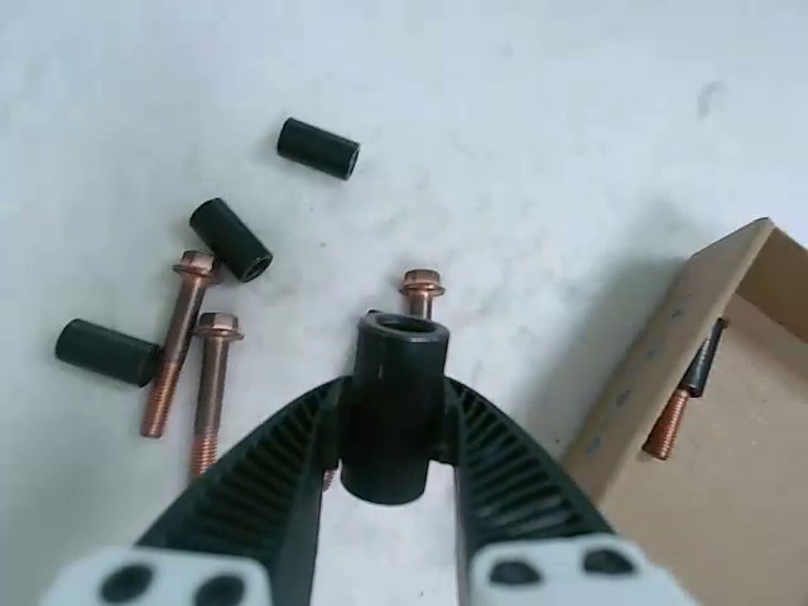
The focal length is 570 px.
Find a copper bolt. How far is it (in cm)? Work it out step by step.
Position in the image: (423, 294)
Edge pixels: (402, 286), (436, 297)
Apparent size = √((436 − 402)² + (297 − 286)²) = 36 px
Physical size ≈ 1.5 cm
Distance = focal length × physical size / apparent size = 570 × 1.5 / 36 = 23.8 cm
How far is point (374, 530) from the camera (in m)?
0.232
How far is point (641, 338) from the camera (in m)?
0.256
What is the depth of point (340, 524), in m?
0.231
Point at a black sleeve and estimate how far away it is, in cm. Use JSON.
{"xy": [395, 410], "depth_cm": 11.8}
